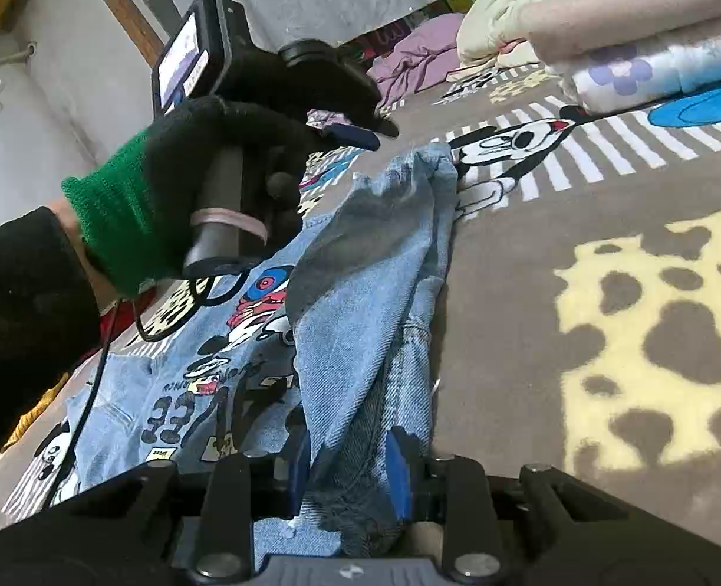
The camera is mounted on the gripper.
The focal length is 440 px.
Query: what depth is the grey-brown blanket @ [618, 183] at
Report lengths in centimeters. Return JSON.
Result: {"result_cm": 23.5}
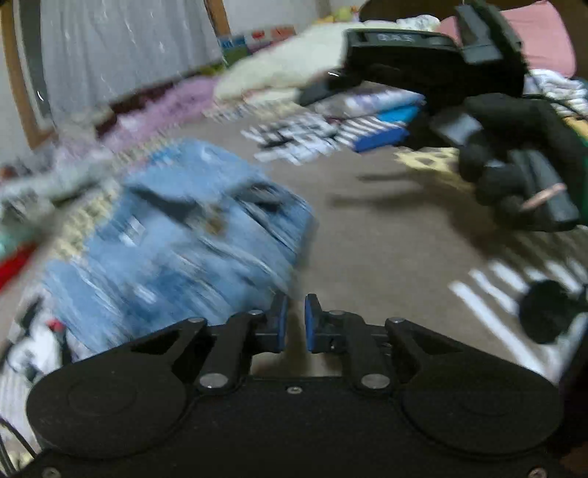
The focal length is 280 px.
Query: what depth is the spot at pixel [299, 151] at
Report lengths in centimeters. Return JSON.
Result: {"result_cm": 42.4}
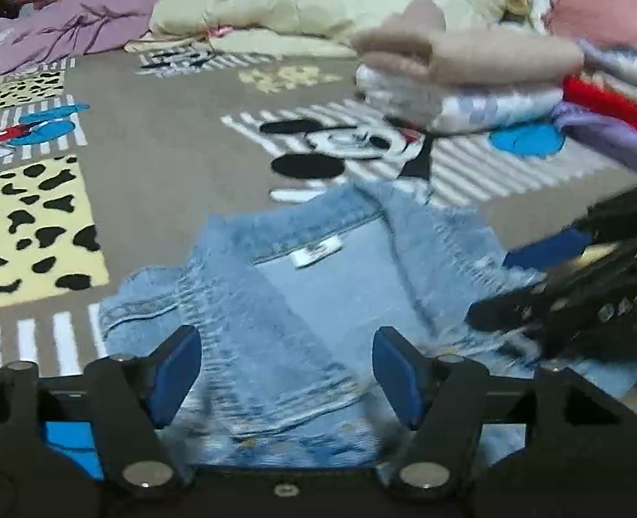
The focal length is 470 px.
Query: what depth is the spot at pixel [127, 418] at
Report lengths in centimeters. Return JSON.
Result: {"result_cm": 7.3}
